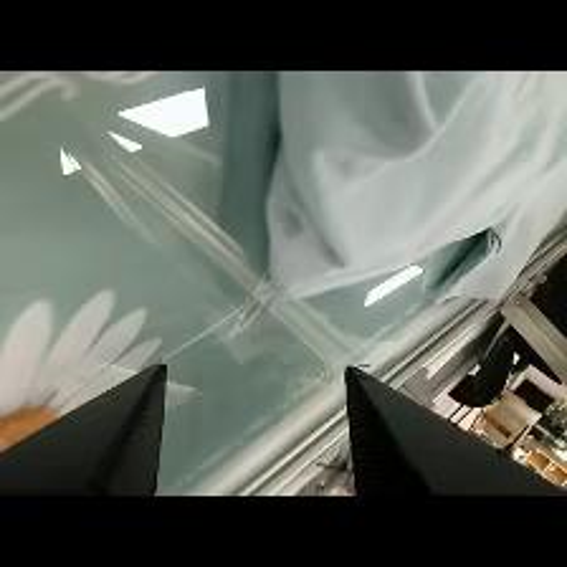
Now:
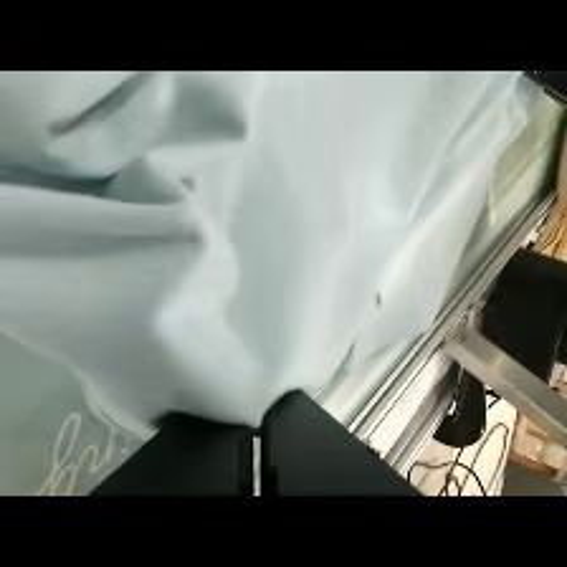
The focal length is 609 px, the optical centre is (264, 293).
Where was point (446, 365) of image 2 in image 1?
[489, 327]
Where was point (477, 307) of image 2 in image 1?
[536, 281]
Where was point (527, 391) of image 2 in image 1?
[565, 368]
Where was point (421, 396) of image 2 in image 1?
[460, 348]
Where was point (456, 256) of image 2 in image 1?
[547, 226]
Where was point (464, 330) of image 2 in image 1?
[522, 298]
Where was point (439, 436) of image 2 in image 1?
[453, 391]
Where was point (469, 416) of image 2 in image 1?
[489, 380]
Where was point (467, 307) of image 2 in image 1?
[531, 278]
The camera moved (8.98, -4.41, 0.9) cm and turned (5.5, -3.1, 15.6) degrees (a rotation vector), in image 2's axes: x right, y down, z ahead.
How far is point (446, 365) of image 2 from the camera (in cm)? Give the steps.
In image 1: (489, 327)
Lens distortion: small
Without the rotation = (489, 327) rotated by (-5.5, 3.1, -15.6) degrees = (537, 318)
Parallax in x = 537 - 446 = 91 px
Pixels from centre = 537 - 264 = 273 px
Depth = (focal length * move right - pixels from centre * move ahead) / parallax = (609 * 8.98 - 273 * 0.9) / 91 = (5468.82 - 245.7) / 91 = 5223.12 / 91 = 57.4 cm
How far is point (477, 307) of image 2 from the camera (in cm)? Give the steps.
In image 1: (536, 281)
Lens distortion: small
Without the rotation = (536, 281) rotated by (-5.5, 3.1, -15.6) degrees = (570, 260)
Parallax in x = 570 - 477 = 93 px
Pixels from centre = 570 - 264 = 306 px
Depth = (focal length * move right - pixels from centre * move ahead) / parallax = (609 * 8.98 - 306 * 0.9) / 93 = (5468.82 - 275.4) / 93 = 5193.42 / 93 = 55.8 cm
